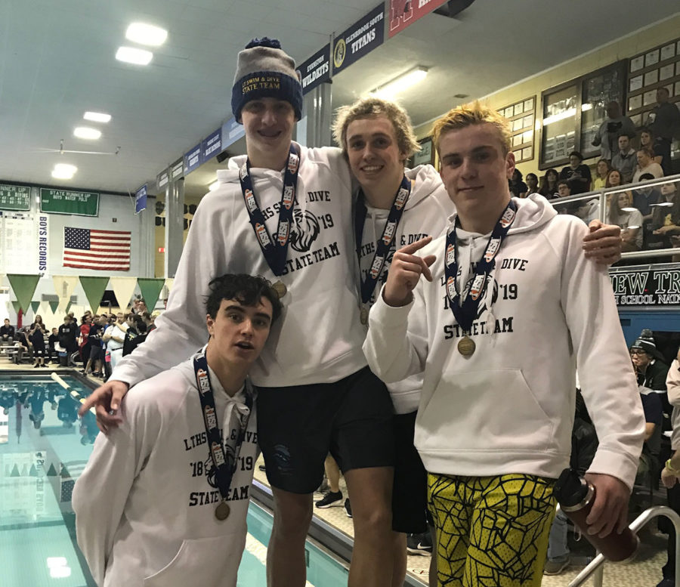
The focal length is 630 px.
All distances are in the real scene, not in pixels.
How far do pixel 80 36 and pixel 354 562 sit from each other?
1013 centimetres

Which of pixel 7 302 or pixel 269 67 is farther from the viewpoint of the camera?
pixel 7 302

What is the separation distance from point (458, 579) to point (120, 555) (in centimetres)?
111

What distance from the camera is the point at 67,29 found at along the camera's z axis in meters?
9.62

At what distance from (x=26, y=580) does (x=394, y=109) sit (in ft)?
12.9

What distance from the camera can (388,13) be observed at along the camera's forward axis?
24.8 ft

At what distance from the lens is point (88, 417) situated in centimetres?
1007

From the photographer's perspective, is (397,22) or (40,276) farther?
(40,276)

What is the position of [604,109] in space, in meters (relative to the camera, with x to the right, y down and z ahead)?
(4.09, -2.86, 9.76)

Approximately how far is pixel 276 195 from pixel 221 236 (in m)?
0.25

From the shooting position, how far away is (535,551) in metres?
1.60

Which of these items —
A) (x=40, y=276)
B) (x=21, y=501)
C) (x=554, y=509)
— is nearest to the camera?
(x=554, y=509)

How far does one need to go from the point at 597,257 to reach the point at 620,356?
0.25 m

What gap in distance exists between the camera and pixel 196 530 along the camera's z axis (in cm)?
212

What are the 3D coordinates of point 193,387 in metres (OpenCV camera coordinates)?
(-0.51, 0.33, 2.17)

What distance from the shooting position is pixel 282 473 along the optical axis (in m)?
2.15

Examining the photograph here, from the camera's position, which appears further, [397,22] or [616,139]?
[616,139]

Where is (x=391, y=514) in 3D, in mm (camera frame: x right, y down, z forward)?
(160, 693, 1971)

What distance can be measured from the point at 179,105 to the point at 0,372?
8.91 meters

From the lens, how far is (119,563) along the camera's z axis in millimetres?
2066

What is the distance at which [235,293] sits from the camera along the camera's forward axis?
212 centimetres

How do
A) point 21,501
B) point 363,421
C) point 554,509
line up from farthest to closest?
point 21,501, point 363,421, point 554,509

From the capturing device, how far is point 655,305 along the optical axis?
6.45m
